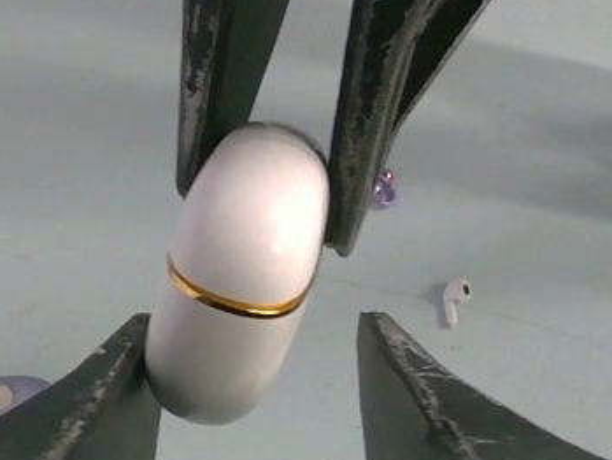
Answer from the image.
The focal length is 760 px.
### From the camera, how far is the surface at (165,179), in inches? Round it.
Approx. 20 inches

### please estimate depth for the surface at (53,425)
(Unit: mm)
Approx. 89 millimeters

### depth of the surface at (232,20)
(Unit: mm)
Approx. 127 millimeters

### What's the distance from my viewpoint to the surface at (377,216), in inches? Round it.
Approx. 20 inches

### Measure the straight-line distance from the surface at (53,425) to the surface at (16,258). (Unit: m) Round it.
Approx. 0.42 meters

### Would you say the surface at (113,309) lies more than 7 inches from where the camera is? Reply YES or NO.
YES

